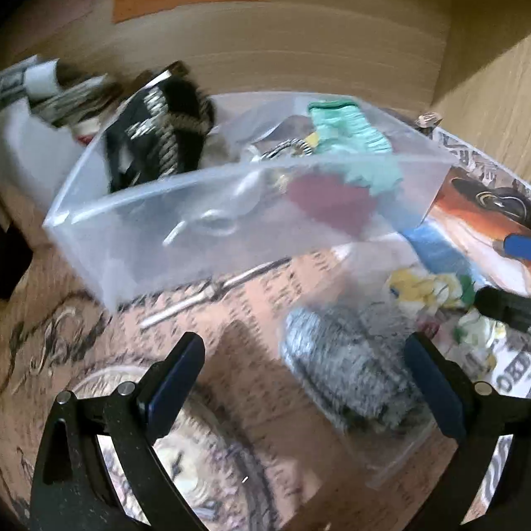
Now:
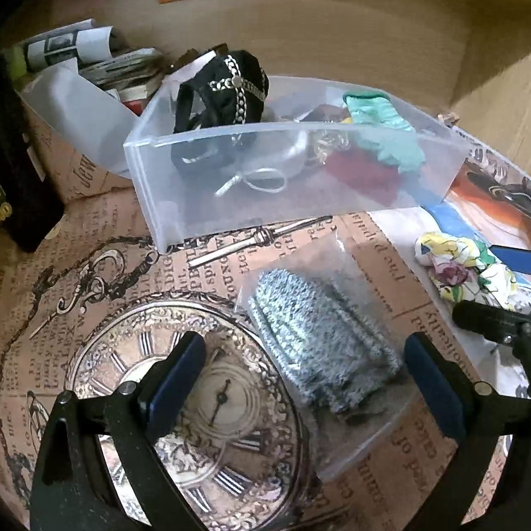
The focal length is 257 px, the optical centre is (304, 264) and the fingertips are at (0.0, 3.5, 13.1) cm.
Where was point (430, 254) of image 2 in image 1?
[398, 302]
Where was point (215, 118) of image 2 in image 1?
[142, 167]
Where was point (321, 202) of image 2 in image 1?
[278, 241]
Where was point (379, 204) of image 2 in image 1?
[348, 236]
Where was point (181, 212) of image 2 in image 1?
[128, 268]
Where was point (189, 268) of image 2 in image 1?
[140, 330]
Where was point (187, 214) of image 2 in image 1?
[135, 269]
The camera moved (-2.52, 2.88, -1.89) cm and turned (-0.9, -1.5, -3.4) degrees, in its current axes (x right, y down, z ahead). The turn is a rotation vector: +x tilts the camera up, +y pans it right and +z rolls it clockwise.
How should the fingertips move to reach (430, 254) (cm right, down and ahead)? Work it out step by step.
Same point in image 1: (398, 302)
Lens distortion: noticeable, but triangulation still works here
With the camera's turn undone = (398, 302) rotated by (0.9, 1.5, 3.4) degrees = (403, 304)
Disparity in y = 304 - 254 = 50 px
Pixels from centre = 304 - 264 = 40 px
Depth = (focal length · move down - pixels from centre · move ahead) / disparity = (257 · 2.88 - 40 · (-1.89)) / 50 = (740.16 - (-75.6)) / 50 = 815.76 / 50 = 16.3 cm
Right of the camera ≈ 8.7 cm
Down from the camera ≈ -0.6 cm
Offset = (right, down, depth) - fingertips = (8.7, -0.6, 16.3) - (0.0, 3.5, 13.1) = (8.7, -4.1, 3.2) cm
Would the fingertips close on that exact spot? no
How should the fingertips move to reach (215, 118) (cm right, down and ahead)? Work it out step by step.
Same point in image 1: (142, 167)
Lens distortion: too large to triangulate
Depth by eye ≈ 12.2 cm
Right of the camera ≈ -5.1 cm
Down from the camera ≈ -8.2 cm
Offset = (right, down, depth) - fingertips = (-5.1, -8.2, 12.2) - (0.0, 3.5, 13.1) = (-5.1, -11.7, -0.9) cm
Would the fingertips close on that exact spot? no
